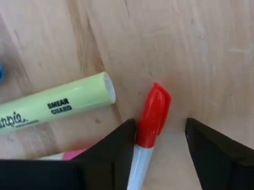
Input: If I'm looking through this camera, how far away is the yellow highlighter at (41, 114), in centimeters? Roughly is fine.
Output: 8 cm
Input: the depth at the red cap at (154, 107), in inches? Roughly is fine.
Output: 3 in
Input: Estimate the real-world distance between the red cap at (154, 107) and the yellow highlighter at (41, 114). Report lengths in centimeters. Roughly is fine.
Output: 5 cm
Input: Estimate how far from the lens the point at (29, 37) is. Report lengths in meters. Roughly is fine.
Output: 0.08 m
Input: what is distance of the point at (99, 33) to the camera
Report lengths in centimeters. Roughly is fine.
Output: 8 cm
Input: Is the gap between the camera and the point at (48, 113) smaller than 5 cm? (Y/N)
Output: N
